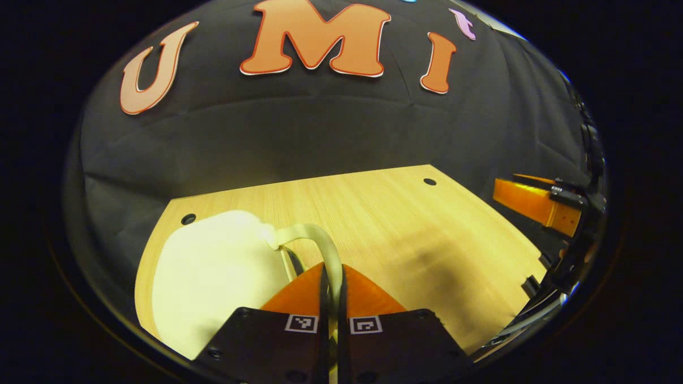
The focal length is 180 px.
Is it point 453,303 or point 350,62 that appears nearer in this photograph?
point 453,303

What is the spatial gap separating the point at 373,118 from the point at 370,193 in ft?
0.894

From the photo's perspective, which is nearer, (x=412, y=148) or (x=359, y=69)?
(x=359, y=69)

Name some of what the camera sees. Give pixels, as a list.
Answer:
- cream hard-shell suitcase [210,275]

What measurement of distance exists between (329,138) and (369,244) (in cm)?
36.6

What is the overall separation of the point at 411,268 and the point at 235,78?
645 mm

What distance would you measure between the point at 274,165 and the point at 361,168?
0.309 m

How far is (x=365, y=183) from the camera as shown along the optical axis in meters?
0.607

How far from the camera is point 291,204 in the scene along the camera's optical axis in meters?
0.524

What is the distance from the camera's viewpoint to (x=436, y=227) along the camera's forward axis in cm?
43.4

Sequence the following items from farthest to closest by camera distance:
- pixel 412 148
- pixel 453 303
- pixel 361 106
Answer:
pixel 412 148, pixel 361 106, pixel 453 303

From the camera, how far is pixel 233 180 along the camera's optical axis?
1.674 feet

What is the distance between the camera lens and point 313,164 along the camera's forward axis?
58.3cm

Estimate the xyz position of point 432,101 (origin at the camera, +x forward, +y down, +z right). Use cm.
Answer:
(53.2, -38.0, 34.1)

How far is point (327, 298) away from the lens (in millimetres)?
90

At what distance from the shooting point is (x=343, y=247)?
1.267 ft

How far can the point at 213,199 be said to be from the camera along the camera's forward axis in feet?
1.699

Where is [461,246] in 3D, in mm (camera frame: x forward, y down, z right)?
(373, 156, 310)
